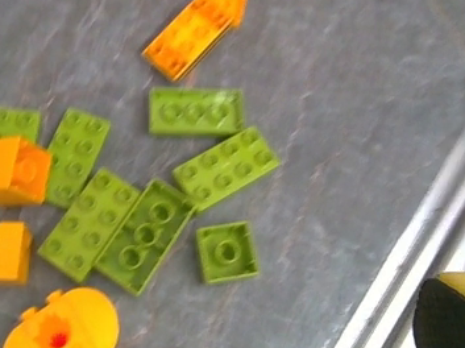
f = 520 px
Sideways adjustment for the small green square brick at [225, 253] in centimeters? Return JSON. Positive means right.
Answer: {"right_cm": 3.7}
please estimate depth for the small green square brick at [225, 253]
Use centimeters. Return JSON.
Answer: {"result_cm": 31.7}
